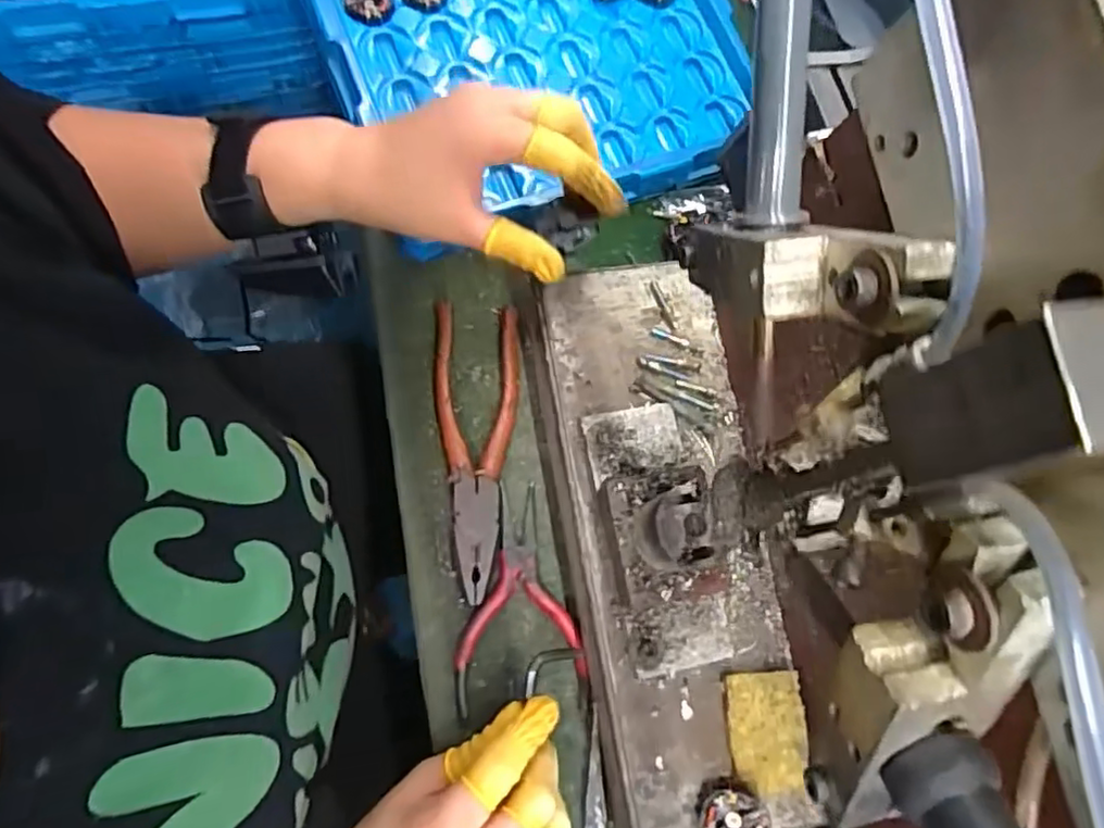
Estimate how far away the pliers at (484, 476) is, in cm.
39.4
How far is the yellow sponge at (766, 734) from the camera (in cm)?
33.0
